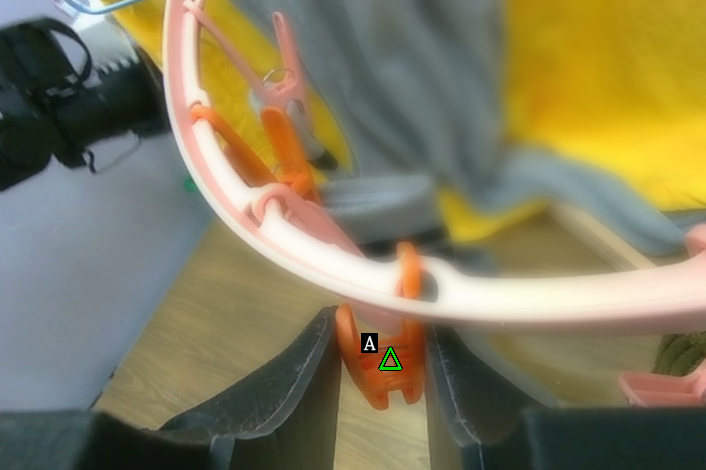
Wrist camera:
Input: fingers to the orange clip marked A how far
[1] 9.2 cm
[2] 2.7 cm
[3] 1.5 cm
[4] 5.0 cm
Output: [3] 1.5 cm
